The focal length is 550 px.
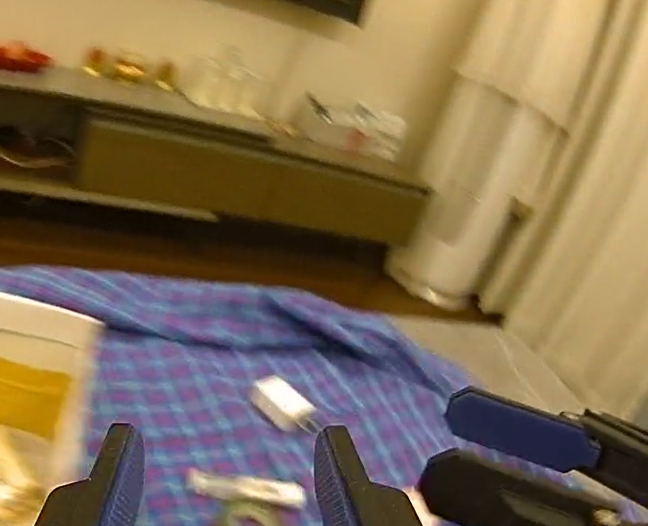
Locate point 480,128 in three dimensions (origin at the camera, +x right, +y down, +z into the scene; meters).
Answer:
(0.563, -0.474, 1.864)

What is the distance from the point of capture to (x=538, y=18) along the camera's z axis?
1.676m

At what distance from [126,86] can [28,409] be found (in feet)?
4.712

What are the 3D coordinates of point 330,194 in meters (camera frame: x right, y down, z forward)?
(0.022, -0.215, 1.725)

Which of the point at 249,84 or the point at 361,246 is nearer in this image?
the point at 249,84

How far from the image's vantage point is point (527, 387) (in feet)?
2.333

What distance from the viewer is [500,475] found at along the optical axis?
0.392ft

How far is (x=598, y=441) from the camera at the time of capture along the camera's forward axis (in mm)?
173

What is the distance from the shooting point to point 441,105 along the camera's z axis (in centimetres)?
220.4

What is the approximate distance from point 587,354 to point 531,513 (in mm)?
1932

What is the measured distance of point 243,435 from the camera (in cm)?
41.3

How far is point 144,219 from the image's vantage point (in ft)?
5.577

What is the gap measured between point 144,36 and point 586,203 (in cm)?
161.8

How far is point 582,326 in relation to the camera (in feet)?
6.016

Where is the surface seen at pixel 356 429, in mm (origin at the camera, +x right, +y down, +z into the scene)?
(31, 145, 470)

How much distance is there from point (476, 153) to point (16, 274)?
67.51 inches

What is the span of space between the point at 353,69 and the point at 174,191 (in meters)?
0.872

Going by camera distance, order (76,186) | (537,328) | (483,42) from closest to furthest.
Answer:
(76,186), (483,42), (537,328)

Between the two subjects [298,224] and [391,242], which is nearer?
[298,224]

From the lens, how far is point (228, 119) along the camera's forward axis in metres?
1.552

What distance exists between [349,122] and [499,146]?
539 mm

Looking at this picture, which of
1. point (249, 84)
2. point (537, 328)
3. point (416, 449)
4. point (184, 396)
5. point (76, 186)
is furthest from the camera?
point (537, 328)
